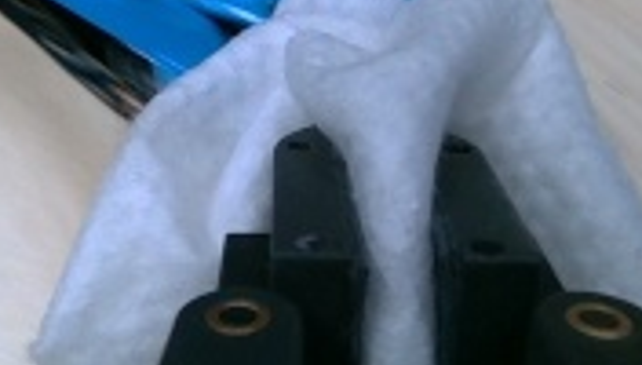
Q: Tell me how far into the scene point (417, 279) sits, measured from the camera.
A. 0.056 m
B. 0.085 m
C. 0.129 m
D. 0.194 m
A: B
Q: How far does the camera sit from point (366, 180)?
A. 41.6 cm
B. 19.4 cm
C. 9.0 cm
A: C
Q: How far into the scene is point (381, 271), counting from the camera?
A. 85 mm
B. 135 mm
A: A
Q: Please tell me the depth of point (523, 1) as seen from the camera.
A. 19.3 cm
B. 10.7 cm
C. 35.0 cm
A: B
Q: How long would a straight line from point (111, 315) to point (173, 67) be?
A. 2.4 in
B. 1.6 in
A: B
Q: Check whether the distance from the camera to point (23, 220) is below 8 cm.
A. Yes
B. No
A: B
